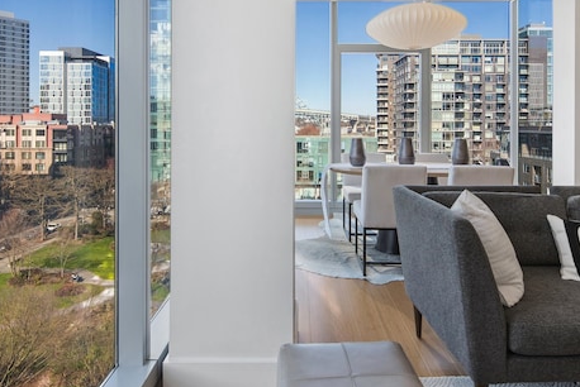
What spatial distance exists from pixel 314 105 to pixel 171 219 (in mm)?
4715

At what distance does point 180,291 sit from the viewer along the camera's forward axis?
1.96 meters

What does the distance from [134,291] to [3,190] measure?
3.16ft

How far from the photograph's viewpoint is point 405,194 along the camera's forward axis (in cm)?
245

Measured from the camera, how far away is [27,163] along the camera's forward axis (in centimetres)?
119

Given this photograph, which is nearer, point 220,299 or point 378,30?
point 220,299

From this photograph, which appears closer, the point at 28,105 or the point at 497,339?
the point at 28,105

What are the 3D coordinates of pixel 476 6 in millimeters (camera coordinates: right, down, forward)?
(2399, -2398, 6167)

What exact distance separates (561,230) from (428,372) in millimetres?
905

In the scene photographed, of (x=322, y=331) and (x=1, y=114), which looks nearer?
(x=1, y=114)

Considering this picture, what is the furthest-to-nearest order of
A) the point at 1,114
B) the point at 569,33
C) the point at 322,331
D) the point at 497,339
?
the point at 569,33
the point at 322,331
the point at 497,339
the point at 1,114

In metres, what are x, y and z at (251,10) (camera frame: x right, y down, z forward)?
(-0.15, -0.71, 1.89)

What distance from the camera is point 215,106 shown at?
1.92 meters

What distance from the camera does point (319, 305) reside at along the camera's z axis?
10.4 feet

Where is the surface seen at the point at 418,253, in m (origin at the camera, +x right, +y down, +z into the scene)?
(0.60, 0.28, 2.29)

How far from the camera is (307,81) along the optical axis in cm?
639

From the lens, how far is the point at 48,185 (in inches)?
52.5

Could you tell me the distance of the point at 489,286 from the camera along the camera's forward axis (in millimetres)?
1712

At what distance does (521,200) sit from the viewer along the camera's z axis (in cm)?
243

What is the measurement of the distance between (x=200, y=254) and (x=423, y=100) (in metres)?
5.17

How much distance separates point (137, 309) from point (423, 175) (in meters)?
2.49

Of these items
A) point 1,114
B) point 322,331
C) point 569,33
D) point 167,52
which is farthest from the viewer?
point 569,33

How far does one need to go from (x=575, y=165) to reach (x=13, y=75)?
4729mm
